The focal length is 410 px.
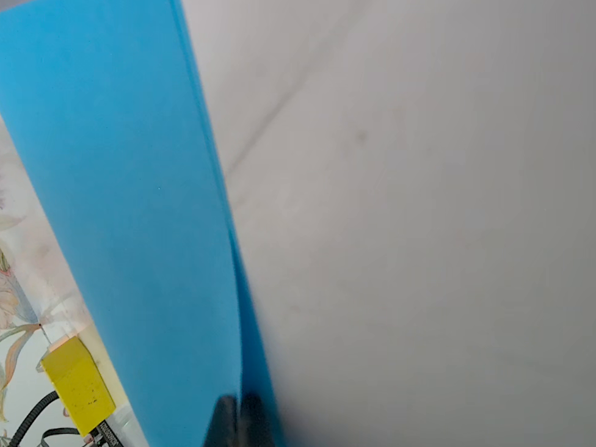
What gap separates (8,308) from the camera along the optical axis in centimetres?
62.9

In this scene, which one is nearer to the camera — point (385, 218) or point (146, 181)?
point (385, 218)

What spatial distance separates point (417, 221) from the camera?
0.04m

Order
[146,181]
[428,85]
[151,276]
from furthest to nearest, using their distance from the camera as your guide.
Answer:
[151,276], [146,181], [428,85]

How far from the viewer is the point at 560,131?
3.1 cm

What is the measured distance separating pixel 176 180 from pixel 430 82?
0.05 m

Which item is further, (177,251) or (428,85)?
(177,251)

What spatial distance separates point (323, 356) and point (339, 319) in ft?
0.04

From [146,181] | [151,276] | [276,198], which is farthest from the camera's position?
[151,276]

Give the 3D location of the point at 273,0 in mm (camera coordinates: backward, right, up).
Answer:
(-40, -3, 22)

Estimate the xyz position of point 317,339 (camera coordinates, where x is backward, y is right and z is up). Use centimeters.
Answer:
(-6.8, 0.2, -1.7)

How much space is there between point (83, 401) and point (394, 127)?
33.4 cm

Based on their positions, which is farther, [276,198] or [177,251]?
[177,251]

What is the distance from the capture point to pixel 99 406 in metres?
0.31

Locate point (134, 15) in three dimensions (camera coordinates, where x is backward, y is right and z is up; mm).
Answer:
(-56, -24, 29)

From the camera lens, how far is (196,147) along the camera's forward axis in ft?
0.20

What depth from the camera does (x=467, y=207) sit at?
0.04 meters

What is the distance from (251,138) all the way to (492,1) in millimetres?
31

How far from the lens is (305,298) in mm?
64

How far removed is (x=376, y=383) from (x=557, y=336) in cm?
2.8

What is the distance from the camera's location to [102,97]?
0.236 feet

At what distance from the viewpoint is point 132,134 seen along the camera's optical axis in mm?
72
